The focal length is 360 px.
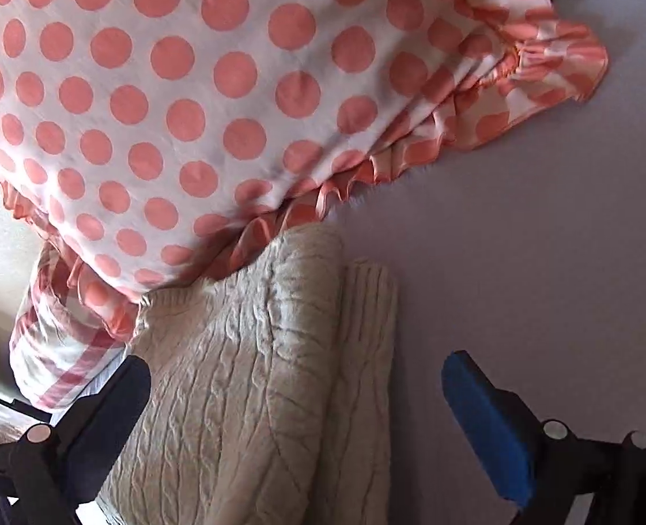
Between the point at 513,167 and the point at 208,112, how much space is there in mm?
181

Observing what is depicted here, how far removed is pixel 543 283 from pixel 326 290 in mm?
101

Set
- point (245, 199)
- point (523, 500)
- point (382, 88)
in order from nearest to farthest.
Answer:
point (523, 500) → point (382, 88) → point (245, 199)

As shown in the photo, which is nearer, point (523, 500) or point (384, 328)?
point (523, 500)

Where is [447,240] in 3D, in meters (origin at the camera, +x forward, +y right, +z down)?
(0.181, 0.067, -0.011)

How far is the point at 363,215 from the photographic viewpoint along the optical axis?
23.3 cm

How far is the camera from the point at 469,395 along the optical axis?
90mm

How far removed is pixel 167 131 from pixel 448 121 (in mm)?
179

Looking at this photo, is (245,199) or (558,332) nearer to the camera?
(558,332)

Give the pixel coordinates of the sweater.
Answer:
[256, 428]

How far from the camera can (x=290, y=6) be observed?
0.521 feet

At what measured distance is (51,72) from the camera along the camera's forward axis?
15.5 centimetres

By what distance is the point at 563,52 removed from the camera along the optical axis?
6.23 inches

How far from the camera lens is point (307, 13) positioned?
6.41 inches

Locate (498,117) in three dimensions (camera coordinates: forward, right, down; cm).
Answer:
(18.5, 10.9, -8.7)

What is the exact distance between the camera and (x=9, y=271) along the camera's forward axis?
1.520 feet

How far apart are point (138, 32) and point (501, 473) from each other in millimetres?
253

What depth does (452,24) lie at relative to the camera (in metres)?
0.187
